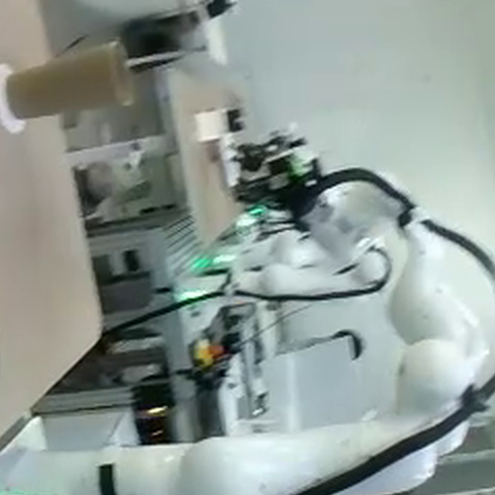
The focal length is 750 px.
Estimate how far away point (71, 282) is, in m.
1.113
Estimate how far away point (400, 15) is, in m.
5.227
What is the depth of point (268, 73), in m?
5.513
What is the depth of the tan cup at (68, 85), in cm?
97.4
